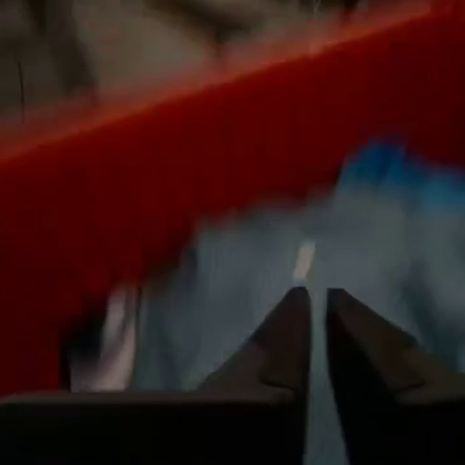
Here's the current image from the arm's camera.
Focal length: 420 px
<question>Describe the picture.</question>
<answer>A dark, blurry view shows a gripper's two dark jaws in front of grey-blue material, with a wide red band behind it and a bit of bright blue at the right.</answer>
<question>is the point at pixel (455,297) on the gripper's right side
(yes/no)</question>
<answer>Yes.</answer>
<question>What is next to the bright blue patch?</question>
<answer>The bright blue patch is next to the grey-blue material and the red band.</answer>
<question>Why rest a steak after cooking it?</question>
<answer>Resting helps the steak keep its juices when it's cut.</answer>
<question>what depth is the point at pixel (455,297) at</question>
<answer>Looks like 25.8 cm.</answer>
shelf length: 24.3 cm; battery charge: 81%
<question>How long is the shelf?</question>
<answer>The shelf is 24.3 cm long.</answer>
